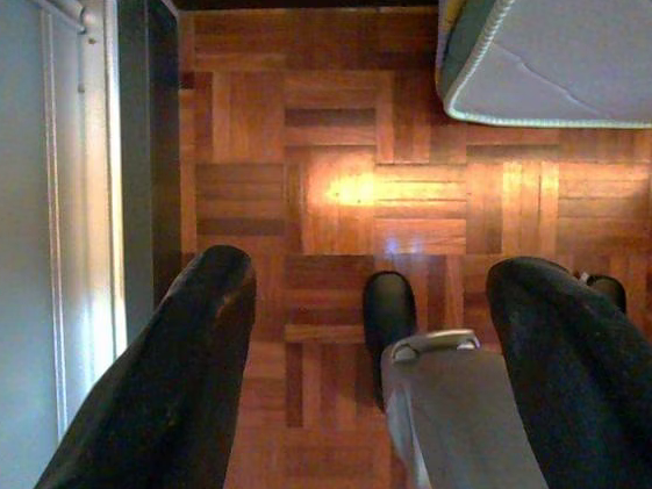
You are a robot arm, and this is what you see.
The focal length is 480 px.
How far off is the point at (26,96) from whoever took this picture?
About 470 mm.
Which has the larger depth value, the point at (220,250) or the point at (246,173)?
The point at (246,173).
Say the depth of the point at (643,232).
About 613 mm.
